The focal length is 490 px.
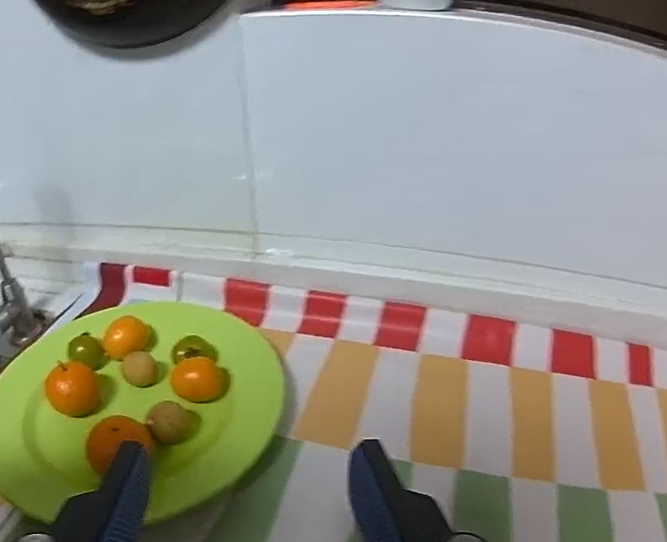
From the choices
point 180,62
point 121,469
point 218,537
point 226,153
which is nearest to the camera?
point 121,469

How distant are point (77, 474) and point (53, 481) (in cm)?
1.7

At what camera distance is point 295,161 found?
38.1cm

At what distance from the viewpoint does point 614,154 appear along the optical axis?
0.32 meters

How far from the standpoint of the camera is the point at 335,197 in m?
0.39

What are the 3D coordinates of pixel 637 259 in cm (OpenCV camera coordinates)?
(25.7, -1.6, 35.6)

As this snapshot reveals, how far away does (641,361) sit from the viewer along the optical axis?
1.172 ft

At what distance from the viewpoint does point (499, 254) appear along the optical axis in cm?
38.4

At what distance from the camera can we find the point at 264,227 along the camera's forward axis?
0.41 m

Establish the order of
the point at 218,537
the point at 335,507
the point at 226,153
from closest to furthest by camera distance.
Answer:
the point at 218,537 → the point at 335,507 → the point at 226,153

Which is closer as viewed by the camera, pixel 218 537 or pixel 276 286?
pixel 218 537

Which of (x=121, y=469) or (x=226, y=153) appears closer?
(x=121, y=469)

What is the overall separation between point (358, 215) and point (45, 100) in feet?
1.01

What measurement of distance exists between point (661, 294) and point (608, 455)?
6.35 inches

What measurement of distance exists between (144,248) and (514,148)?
1.094 ft

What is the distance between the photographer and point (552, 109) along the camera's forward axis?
0.32 meters

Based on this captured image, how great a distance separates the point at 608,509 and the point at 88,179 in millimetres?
504

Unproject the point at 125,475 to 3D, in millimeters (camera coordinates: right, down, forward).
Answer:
(-44, 44, 93)

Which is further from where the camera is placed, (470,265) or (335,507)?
(470,265)

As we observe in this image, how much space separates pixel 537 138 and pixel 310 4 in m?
0.20

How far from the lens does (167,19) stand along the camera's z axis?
1.027 ft

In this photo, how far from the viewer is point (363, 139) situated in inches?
14.25

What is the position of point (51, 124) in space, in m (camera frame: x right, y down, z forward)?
(-0.261, -0.147, 0.399)
